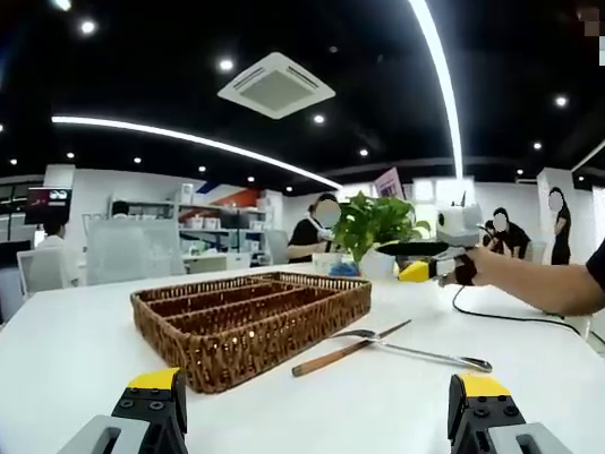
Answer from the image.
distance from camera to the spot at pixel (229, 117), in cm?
295.6 cm.
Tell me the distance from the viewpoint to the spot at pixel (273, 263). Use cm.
180.2 cm.
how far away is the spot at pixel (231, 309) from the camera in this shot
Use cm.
27.3 cm.
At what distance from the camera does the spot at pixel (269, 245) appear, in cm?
189.4 cm.
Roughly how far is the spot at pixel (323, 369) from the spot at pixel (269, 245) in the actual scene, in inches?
68.0 in.
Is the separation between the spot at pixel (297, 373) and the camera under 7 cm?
No.
